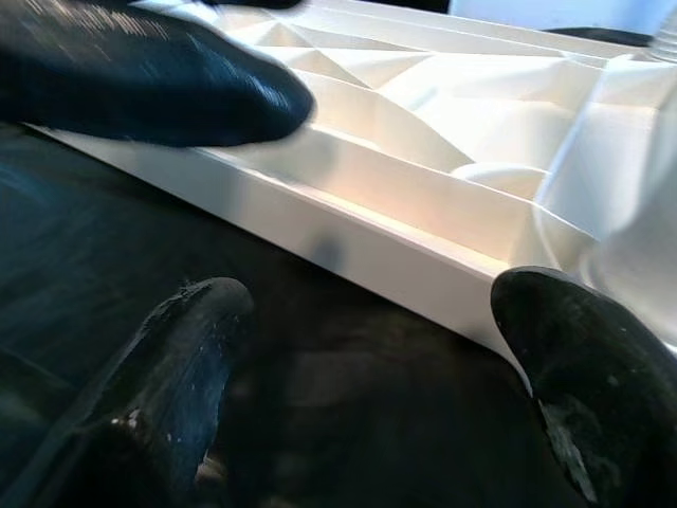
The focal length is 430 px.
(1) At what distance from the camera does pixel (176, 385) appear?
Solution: 64 millimeters
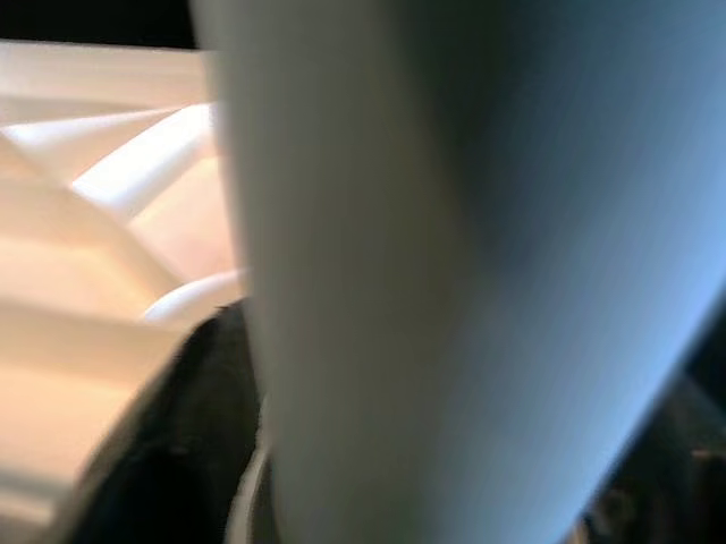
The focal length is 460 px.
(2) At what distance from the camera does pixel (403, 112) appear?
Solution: 46 millimeters
